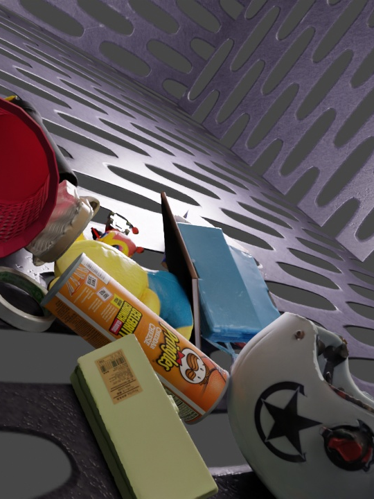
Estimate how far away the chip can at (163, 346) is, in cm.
71.2
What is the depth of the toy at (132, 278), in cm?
83.5
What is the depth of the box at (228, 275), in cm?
97.7
